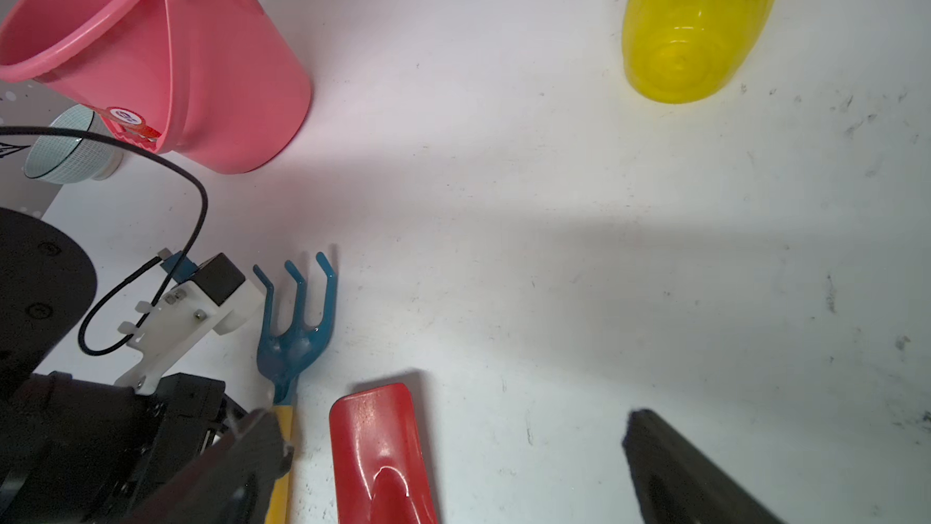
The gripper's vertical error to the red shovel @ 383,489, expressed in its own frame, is 16 centimeters down.
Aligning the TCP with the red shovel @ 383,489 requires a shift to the left.
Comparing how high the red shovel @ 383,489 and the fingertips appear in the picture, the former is lower.
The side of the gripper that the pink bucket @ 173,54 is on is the left.
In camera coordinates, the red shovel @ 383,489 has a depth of 23 centimeters.
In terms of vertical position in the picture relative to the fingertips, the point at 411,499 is further down.
